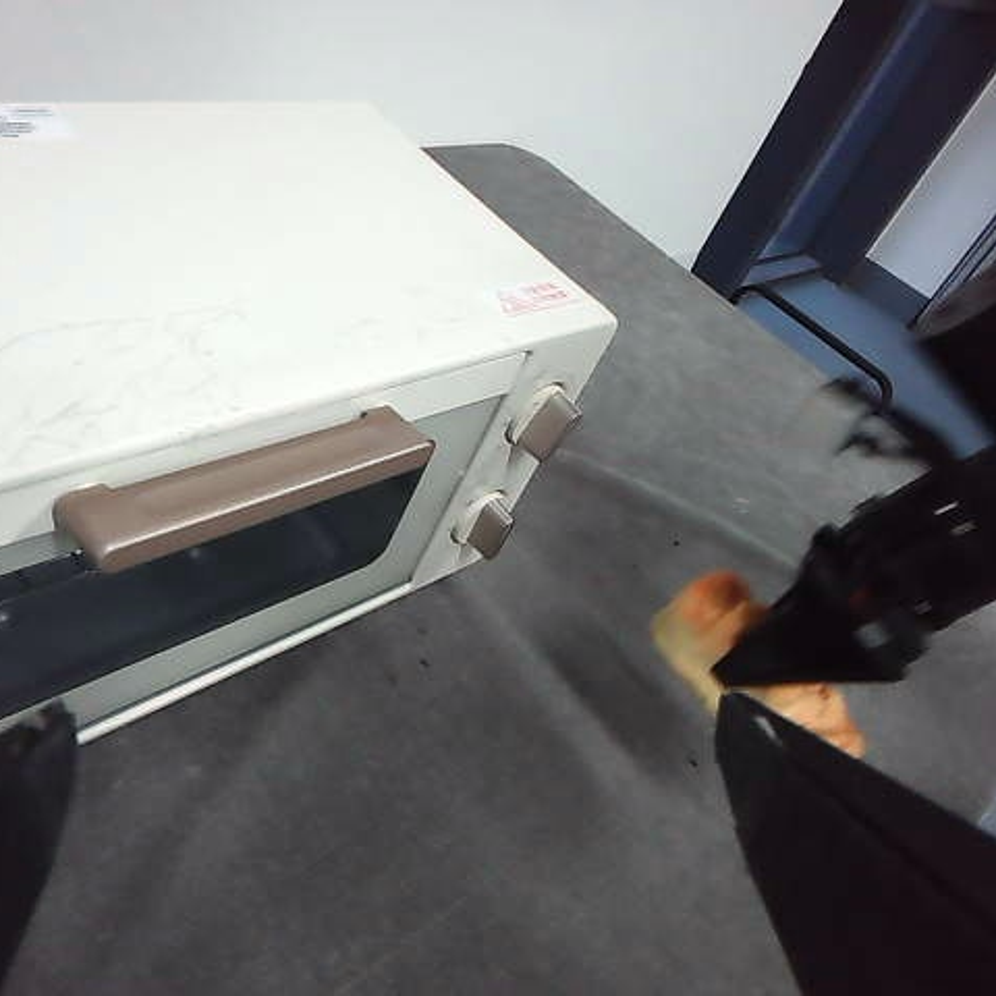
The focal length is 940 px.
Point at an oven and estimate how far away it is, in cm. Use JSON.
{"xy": [94, 312], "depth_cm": 32.1}
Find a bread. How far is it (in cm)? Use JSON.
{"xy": [706, 625], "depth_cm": 45.0}
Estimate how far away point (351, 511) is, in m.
0.432
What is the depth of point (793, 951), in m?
0.102
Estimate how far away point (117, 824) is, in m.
0.409
